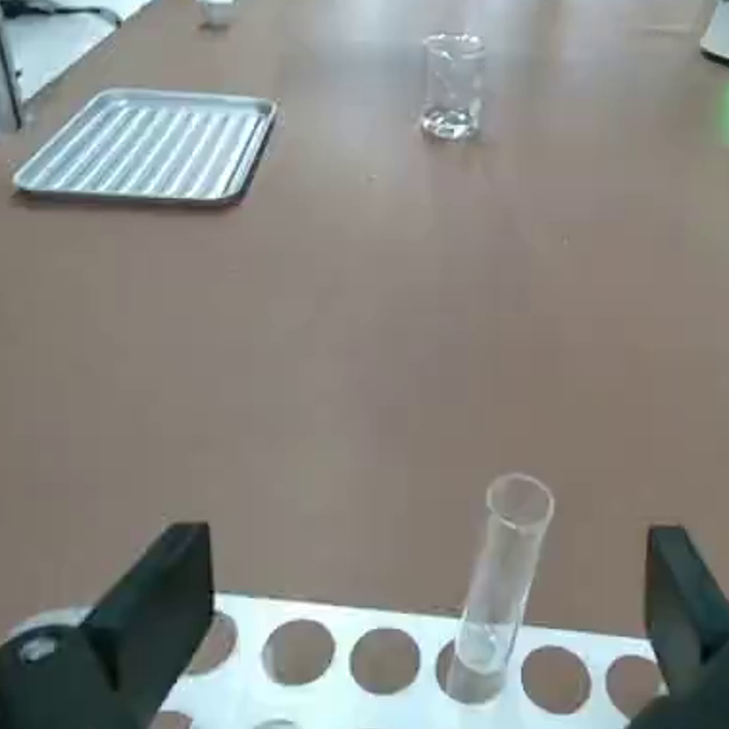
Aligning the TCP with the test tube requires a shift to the right.
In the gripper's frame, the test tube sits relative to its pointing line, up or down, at 0.037 metres down.
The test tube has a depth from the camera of 0.209 metres.
